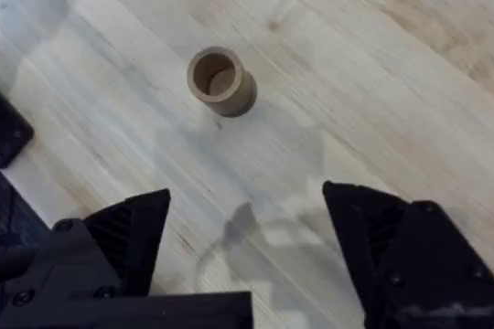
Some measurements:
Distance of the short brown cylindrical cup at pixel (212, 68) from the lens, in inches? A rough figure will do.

Roughly 14 in.

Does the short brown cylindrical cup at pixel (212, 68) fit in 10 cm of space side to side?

yes

